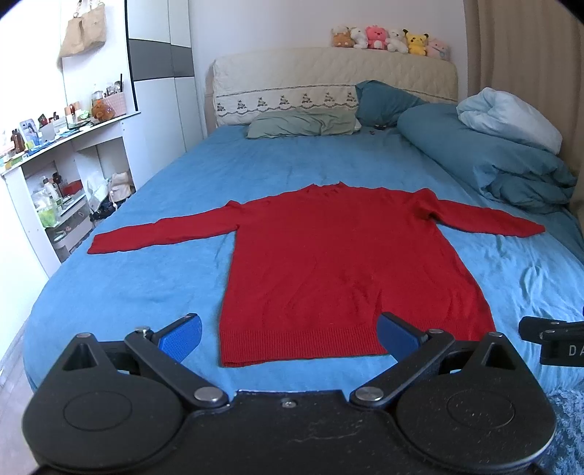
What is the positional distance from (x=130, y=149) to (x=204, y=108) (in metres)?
1.023

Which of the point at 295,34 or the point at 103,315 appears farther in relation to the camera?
the point at 295,34

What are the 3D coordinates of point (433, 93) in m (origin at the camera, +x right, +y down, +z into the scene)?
(1.039, -1.155, 1.539)

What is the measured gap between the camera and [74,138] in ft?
3.096

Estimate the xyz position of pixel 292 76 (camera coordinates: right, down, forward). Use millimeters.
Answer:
(19, -1206, 1599)

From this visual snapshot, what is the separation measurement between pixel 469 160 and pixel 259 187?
2.271 ft

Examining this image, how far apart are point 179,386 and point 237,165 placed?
1.053m

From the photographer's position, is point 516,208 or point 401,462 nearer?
point 401,462

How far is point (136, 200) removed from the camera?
2.639ft

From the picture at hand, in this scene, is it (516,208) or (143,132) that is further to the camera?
(143,132)

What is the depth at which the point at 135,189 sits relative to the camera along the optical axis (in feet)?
3.822

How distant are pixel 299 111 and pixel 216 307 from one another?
143.8 cm

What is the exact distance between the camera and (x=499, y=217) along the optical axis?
1.897ft

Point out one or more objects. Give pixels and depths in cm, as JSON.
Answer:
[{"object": "bed", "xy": [120, 292], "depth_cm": 45.0}, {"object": "red sweater", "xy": [343, 270], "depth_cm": 46.8}, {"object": "headboard", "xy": [329, 77], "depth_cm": 158.5}]

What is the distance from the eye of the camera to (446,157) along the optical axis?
849 mm

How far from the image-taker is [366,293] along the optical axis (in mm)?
420

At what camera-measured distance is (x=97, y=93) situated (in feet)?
2.919

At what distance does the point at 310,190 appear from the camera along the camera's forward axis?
0.760 metres
